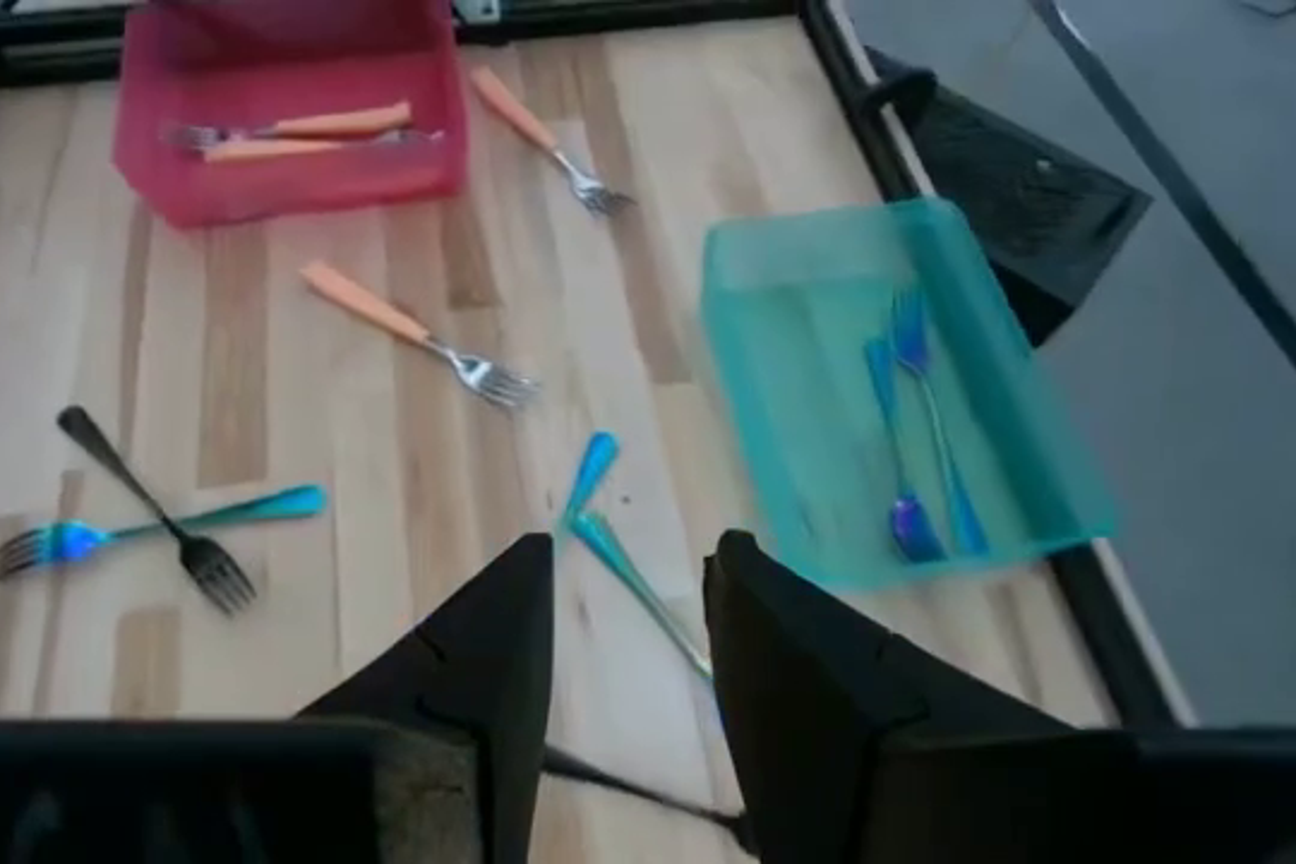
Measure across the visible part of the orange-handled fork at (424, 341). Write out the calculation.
Physical span ≈ 19.6 cm
Endpoints: (300, 271), (527, 400)
Span in the image = √((527 - 300)² + (400 - 271)²) = 261 px
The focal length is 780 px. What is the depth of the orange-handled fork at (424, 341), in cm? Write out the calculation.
Depth = focal length · physical span / span in the image = 780 · 19.6 / 261 = 58.6 cm
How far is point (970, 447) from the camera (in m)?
0.528
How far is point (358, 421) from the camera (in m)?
0.530
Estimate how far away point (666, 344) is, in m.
0.564
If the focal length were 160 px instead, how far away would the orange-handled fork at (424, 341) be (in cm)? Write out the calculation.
Depth = focal length · physical span / span in the image = 160 · 19.6 / 261 = 12.0 cm
